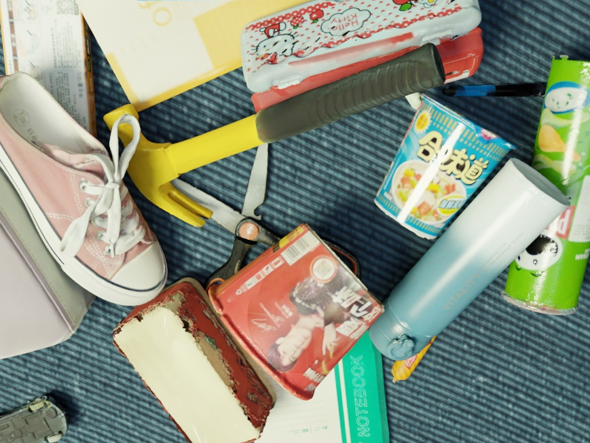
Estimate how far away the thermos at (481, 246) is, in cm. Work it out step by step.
Opposite edges: (545, 176), (375, 346)
Actual size across the line of sight ≈ 22.5 cm
Apparent size = √((545 − 375)² + (346 − 176)²) = 240 px
Focal length ≈ 620 px
Distance from the camera = focal length × actual size / apparent size = 620 × 22.5 / 240 = 58.1 cm
